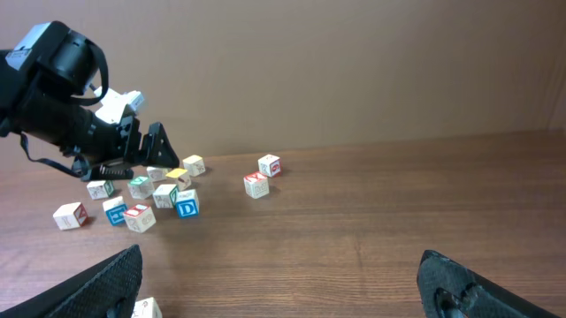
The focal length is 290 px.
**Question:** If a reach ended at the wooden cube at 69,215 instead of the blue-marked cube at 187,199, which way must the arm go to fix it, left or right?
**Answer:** right

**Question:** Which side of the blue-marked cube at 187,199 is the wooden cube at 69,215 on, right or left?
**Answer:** left

